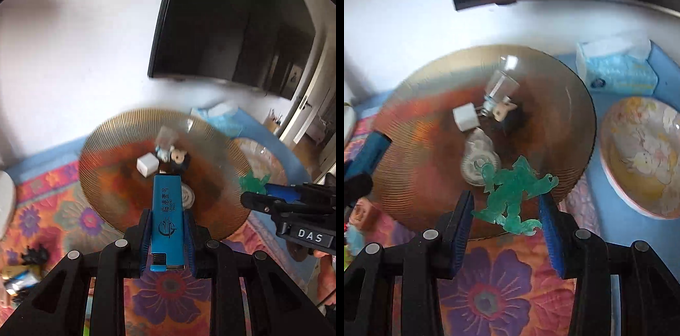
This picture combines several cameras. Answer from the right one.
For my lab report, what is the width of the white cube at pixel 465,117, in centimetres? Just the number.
3.2
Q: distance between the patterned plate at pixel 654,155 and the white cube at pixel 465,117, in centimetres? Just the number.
27.5
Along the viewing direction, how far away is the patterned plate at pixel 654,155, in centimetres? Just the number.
22.6
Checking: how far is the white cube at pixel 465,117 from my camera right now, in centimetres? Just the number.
27.0
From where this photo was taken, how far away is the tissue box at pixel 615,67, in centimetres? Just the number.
26.5
